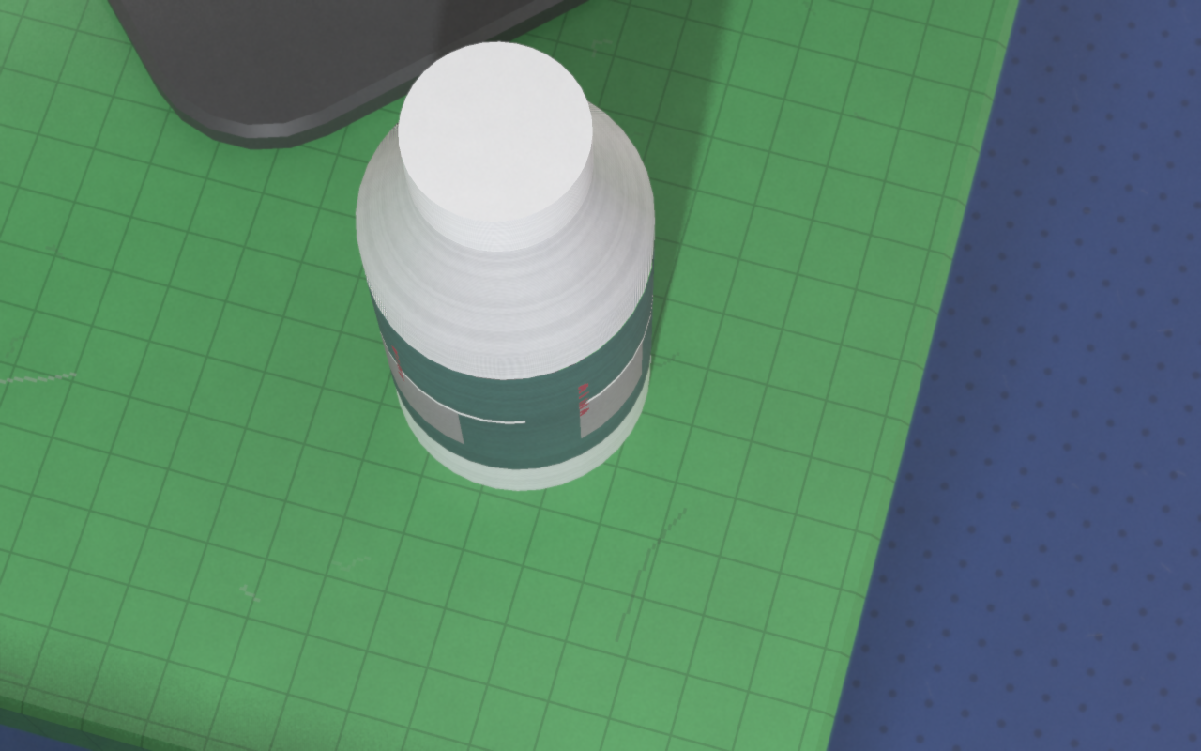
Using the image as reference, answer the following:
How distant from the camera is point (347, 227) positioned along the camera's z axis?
535 millimetres

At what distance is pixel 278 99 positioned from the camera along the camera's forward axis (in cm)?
53.2

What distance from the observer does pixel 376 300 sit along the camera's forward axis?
452 millimetres

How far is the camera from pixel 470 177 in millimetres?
411

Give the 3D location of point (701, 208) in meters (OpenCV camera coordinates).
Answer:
(0.020, -0.033, 0.535)

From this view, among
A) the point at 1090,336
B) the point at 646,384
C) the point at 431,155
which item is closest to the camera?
the point at 431,155

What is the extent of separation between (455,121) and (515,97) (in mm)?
10

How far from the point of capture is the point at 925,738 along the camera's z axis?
1211 millimetres

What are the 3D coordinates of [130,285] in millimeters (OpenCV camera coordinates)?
(-93, -18, 531)

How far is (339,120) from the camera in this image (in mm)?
535

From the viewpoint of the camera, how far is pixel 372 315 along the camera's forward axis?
0.529 meters

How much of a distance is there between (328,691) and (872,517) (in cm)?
10.9

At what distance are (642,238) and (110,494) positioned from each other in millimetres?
134

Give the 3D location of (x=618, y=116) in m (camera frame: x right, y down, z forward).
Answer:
(0.004, -0.052, 0.541)

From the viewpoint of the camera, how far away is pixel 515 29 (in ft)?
1.775

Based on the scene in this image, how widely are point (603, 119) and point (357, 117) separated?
0.103 m

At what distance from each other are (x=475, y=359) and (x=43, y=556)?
11.8 centimetres

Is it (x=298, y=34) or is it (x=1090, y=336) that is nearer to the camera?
(x=298, y=34)

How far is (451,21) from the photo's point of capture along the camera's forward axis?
537 millimetres

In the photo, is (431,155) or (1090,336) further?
(1090,336)

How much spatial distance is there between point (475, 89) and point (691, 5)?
0.142m

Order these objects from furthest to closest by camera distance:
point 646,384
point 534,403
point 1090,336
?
point 1090,336 > point 646,384 > point 534,403

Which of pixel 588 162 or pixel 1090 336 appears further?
pixel 1090 336
